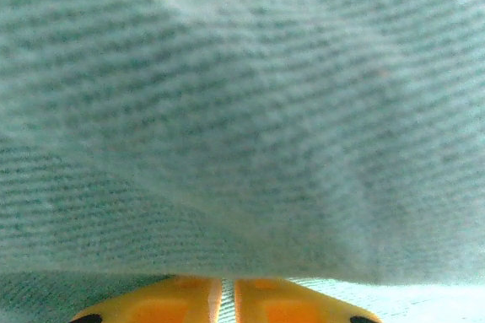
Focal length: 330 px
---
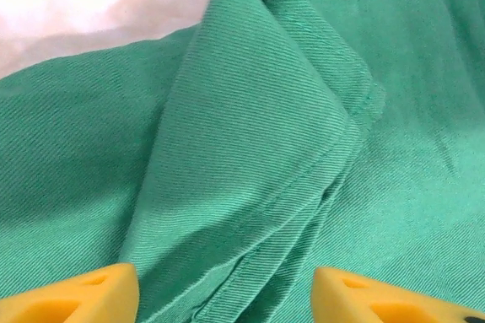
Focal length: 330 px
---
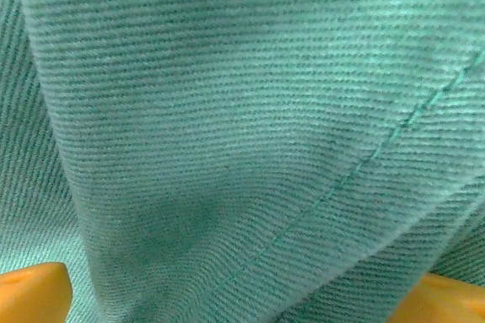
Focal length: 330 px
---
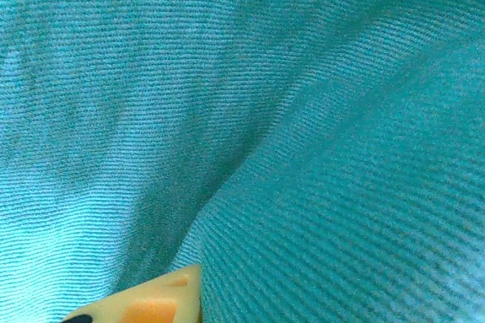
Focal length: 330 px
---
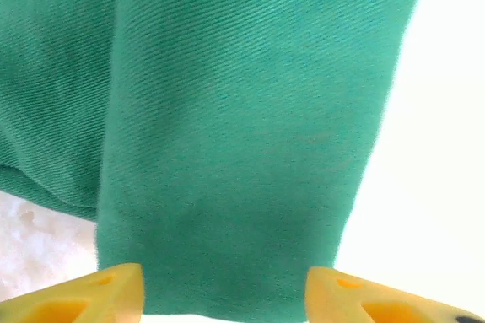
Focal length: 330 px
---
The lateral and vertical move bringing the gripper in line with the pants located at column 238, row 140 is 0 inches right and 1 inch up.
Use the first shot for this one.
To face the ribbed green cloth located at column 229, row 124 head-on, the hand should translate 0 inches right and 2 inches up.
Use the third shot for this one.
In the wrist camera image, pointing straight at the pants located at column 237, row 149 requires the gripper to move up.
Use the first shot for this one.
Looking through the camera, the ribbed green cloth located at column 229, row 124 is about 2 inches away.
